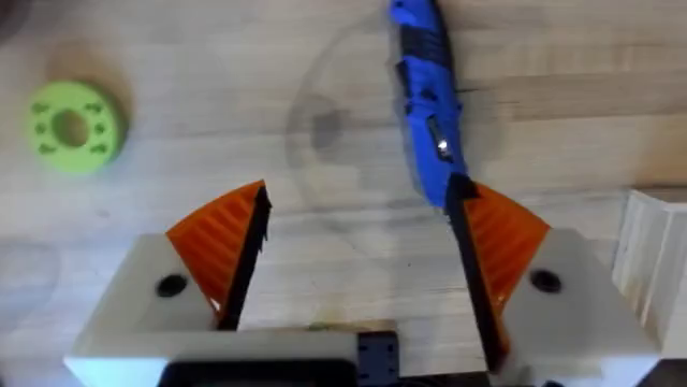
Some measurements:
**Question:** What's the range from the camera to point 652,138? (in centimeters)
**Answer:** 43.0 cm.

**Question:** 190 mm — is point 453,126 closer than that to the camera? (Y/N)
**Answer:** N.

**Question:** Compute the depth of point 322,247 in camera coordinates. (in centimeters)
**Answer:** 44.8 cm.

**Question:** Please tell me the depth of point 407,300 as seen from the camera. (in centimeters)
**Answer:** 46.2 cm.

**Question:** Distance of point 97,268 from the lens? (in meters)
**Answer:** 0.446 m.

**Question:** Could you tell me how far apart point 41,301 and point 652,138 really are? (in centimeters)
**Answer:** 71.1 cm.

